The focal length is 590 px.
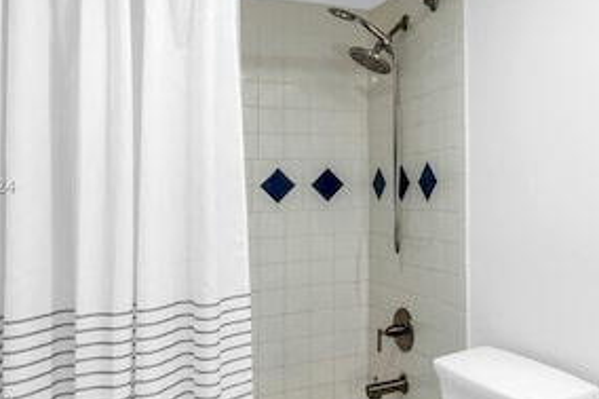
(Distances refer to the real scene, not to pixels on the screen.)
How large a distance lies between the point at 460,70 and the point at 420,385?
122 cm

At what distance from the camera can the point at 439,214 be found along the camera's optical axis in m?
2.17

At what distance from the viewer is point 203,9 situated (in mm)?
1763

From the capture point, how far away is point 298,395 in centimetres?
271

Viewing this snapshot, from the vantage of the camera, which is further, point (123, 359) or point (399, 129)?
point (399, 129)

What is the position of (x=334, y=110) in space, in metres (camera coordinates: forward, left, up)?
(2.76, -0.18, 0.41)

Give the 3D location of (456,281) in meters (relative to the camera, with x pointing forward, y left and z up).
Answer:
(2.06, -0.57, -0.30)

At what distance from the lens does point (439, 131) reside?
7.09ft

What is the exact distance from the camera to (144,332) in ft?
5.55

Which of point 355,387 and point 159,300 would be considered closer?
point 159,300

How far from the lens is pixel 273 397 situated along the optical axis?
2.68 m

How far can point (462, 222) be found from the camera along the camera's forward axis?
6.62 ft

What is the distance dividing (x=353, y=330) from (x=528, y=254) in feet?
4.17

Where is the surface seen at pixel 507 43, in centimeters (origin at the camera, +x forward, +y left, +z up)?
(176, -65, 49)

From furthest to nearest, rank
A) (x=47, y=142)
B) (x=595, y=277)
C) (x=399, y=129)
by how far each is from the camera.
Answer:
(x=399, y=129) > (x=47, y=142) > (x=595, y=277)

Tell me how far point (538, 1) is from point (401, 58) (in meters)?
0.89

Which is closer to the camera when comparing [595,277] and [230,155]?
[595,277]

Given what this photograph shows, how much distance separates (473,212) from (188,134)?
951 millimetres

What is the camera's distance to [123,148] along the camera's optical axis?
1.70 metres

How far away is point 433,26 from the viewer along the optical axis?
7.21 ft

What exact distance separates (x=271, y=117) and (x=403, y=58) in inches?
25.2

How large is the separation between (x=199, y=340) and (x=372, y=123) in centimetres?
142

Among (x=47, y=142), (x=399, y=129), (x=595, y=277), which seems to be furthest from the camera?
(x=399, y=129)
